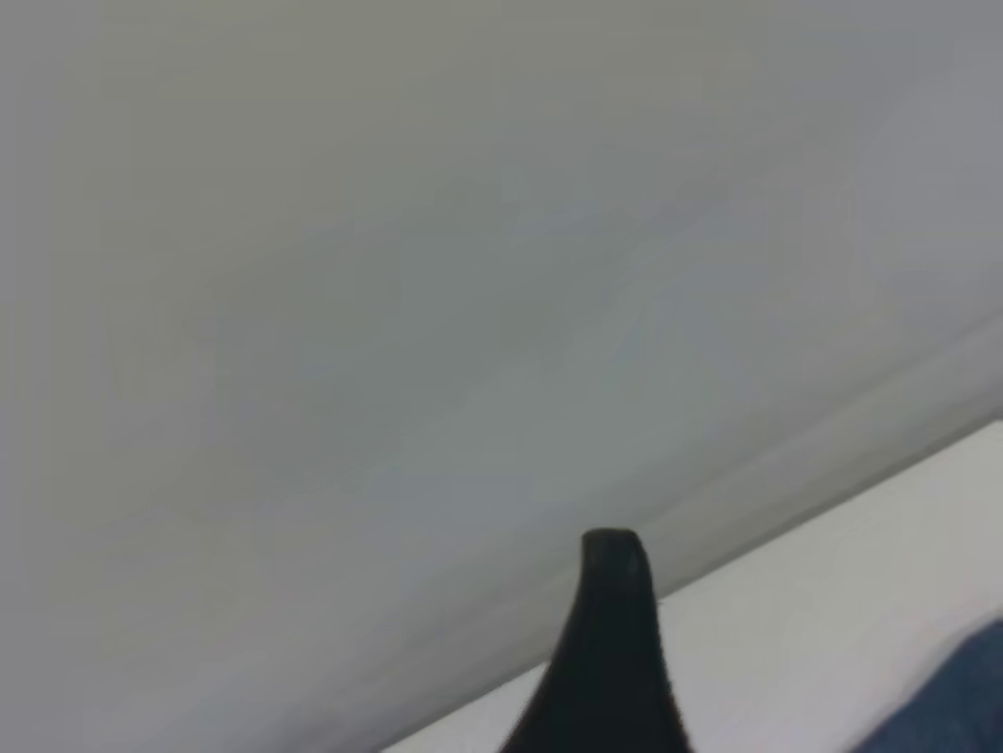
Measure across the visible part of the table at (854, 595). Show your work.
Physical size ≈ 16.4 cm
Endpoints: (814, 519), (907, 695)
Apparent size = √((907 − 814)² + (695 − 519)²) = 199 px
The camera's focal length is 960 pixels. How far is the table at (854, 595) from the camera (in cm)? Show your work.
Depth = focal length × physical size ÷ apparent size = 960 × 16.4 ÷ 199 = 79.1 cm
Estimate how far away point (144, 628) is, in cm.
69.7
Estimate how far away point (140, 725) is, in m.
0.756
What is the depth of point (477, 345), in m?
0.661
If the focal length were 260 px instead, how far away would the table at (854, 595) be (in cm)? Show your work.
Depth = focal length × physical size ÷ apparent size = 260 × 16.4 ÷ 199 = 21.4 cm
